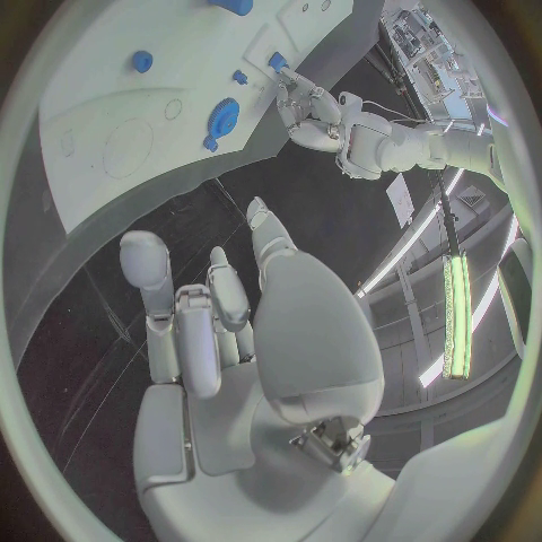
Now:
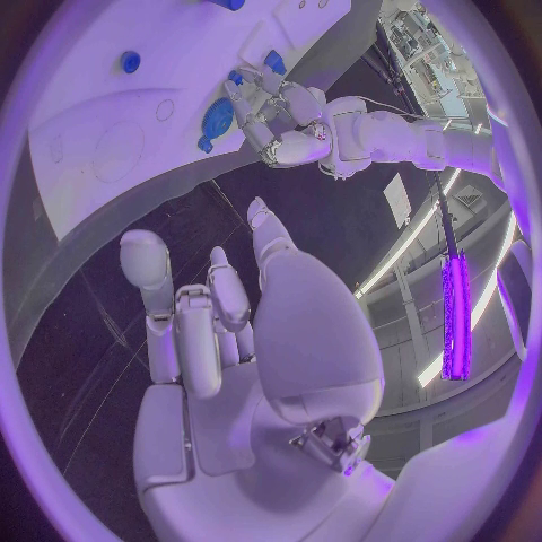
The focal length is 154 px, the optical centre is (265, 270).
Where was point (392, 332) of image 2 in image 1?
[394, 332]
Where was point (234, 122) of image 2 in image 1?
[239, 122]
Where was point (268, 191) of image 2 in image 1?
[270, 190]
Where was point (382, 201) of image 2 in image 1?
[384, 200]
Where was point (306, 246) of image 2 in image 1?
[307, 246]
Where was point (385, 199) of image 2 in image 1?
[387, 198]
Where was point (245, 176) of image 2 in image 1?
[248, 175]
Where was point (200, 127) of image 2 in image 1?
[206, 126]
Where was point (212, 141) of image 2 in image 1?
[218, 140]
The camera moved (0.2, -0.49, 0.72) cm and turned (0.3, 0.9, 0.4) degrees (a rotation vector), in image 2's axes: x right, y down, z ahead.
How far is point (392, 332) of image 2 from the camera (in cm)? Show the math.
Same point in image 1: (394, 332)
Lens distortion: too large to triangulate
Depth ~ 194.2 cm
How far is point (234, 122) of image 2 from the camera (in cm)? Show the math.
Same point in image 1: (239, 122)
Lens distortion: too large to triangulate
Depth ~ 24.5 cm
